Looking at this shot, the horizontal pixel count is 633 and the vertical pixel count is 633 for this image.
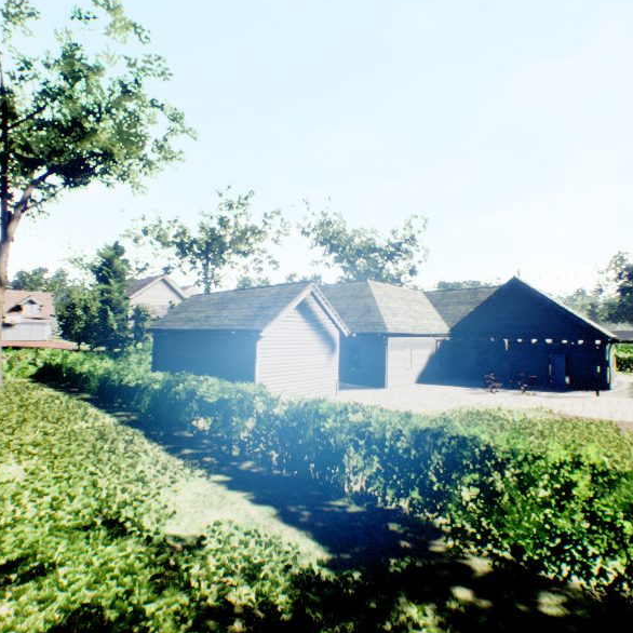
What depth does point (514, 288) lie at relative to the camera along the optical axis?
25629mm

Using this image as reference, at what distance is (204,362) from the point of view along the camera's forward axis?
17.0 m

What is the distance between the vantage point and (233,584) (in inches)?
173

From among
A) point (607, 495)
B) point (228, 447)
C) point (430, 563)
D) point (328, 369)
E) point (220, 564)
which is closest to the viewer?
point (607, 495)

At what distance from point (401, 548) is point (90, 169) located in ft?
97.9

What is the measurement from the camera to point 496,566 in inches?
187

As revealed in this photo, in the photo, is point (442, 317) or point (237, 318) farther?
point (442, 317)

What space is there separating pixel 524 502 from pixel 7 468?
9367mm

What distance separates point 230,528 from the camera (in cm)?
578

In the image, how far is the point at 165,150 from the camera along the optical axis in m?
28.0

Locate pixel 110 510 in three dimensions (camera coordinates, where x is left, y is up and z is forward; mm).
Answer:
(3338, -3147, 5786)

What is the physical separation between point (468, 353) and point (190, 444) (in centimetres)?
2382

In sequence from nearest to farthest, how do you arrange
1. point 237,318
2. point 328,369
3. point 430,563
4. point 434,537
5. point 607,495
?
1. point 607,495
2. point 430,563
3. point 434,537
4. point 237,318
5. point 328,369

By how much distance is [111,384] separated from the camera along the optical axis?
1615 centimetres

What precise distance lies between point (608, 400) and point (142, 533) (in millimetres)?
22883

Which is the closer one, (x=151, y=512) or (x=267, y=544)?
(x=267, y=544)

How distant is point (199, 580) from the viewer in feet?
13.7

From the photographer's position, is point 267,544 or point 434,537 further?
point 434,537

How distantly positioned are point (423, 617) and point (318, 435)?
3516 mm

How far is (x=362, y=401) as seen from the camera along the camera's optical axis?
17.5 meters

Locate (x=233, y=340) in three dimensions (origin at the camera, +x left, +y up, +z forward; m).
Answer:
(3.64, -1.07, 15.38)

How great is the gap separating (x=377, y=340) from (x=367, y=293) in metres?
5.94

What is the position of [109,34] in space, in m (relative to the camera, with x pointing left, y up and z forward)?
(10.18, 13.92, 16.80)
